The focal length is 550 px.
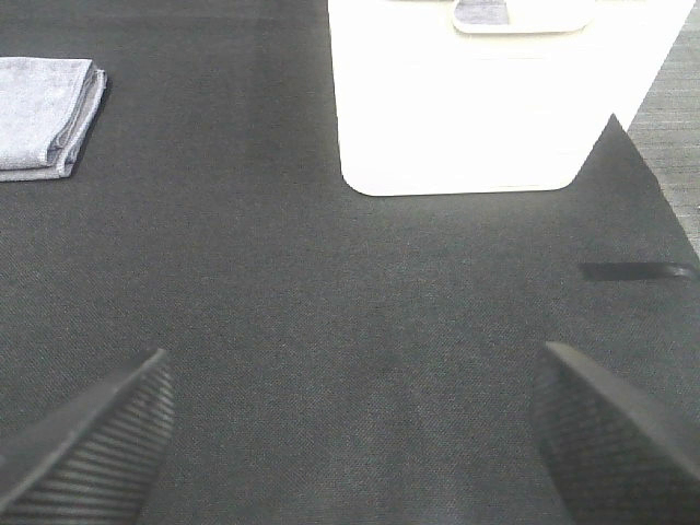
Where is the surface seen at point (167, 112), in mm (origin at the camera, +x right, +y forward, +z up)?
(-181, 545, 130)

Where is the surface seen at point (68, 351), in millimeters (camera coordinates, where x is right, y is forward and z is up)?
(-196, 384, -75)

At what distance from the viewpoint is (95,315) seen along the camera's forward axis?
15.83 inches

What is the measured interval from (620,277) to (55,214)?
46.3cm

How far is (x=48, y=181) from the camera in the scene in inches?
19.04

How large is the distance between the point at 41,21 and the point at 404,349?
0.573m

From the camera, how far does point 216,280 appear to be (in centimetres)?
42.4

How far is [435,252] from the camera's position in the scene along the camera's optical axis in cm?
44.8

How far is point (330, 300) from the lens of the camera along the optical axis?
16.40 inches

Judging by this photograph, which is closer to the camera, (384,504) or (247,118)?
(384,504)

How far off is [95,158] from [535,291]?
40.0 cm

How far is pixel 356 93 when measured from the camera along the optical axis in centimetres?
38.2

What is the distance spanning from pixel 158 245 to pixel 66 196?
0.102m

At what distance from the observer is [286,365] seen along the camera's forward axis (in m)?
0.382

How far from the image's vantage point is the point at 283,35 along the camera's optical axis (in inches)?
25.01

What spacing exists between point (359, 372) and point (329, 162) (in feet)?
0.690

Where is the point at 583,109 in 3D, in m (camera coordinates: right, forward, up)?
(0.172, 0.408, 0.099)

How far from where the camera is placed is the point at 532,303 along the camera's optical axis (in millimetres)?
420

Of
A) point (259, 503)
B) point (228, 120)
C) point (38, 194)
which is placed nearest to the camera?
point (259, 503)

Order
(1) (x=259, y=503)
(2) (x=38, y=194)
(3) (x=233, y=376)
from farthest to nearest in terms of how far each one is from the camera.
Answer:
(2) (x=38, y=194), (3) (x=233, y=376), (1) (x=259, y=503)

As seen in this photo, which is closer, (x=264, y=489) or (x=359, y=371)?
(x=264, y=489)

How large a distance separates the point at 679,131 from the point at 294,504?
1364mm
